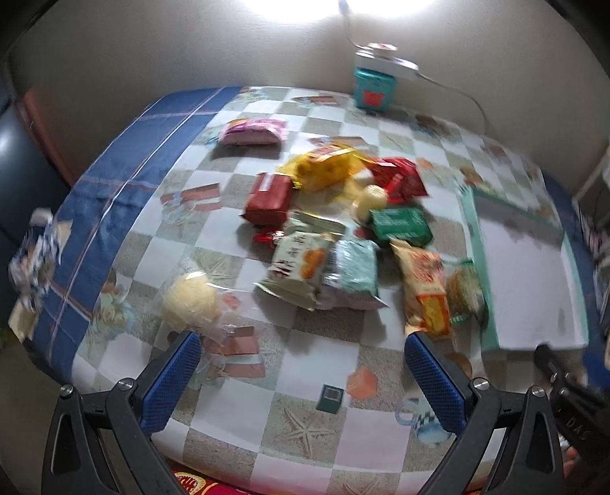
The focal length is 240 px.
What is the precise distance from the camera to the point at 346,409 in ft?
0.567

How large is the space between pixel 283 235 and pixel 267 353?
0.383ft

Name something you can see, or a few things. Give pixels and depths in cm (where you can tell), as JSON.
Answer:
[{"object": "clear-wrapped pale round bun", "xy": [190, 296]}, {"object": "checked-oilcloth table", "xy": [302, 434], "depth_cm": 15.9}]

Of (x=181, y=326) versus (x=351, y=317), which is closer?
(x=181, y=326)

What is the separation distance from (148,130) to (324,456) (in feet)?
2.067

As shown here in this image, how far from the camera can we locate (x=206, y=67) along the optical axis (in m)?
0.450

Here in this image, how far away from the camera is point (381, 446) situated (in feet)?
0.498

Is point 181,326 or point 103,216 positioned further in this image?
point 103,216

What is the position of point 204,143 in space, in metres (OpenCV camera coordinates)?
(-0.170, -0.180, 0.360)

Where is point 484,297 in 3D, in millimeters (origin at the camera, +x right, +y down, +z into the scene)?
(202, 52, 211)

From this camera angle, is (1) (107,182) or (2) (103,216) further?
(1) (107,182)

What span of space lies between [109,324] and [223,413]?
169 mm

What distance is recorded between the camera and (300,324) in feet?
0.709

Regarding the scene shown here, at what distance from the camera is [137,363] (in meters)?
0.182

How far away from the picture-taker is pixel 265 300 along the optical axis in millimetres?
227

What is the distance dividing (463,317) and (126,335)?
1.192 feet

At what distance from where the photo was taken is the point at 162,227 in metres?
0.269

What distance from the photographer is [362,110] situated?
0.428 metres
